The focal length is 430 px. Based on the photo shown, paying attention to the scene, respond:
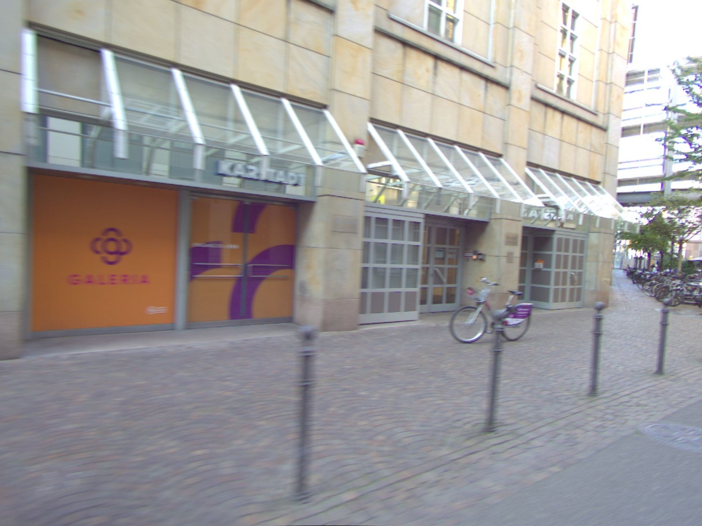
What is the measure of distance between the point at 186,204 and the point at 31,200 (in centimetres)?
215

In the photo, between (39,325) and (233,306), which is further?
(233,306)

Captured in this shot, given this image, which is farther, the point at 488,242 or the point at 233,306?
the point at 488,242

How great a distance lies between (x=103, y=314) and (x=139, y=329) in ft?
1.90

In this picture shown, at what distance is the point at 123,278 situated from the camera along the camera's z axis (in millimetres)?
6633

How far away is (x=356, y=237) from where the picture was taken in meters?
8.11

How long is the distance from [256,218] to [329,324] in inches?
92.0

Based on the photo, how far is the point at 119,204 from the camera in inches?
258

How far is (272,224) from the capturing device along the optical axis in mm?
8226

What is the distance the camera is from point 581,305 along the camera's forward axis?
13590mm

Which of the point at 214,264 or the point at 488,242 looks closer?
the point at 214,264

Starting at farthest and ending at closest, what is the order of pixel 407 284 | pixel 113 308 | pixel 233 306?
pixel 407 284
pixel 233 306
pixel 113 308

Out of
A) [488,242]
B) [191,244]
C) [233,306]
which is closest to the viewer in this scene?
[191,244]

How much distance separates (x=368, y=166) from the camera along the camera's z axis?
28.0ft

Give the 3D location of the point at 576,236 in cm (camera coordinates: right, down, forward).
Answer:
(719, -81, 1417)

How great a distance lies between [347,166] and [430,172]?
1505mm

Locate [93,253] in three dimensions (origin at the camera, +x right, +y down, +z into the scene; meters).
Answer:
(-3.90, -0.15, 6.37)

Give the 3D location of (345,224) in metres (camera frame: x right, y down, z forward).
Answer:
(-0.10, -0.68, 7.88)

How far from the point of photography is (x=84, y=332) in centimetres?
633

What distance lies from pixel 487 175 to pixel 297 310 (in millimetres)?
5907

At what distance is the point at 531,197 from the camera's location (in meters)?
11.9

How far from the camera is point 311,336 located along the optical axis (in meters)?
7.26

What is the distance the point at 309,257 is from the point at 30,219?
4.29 m
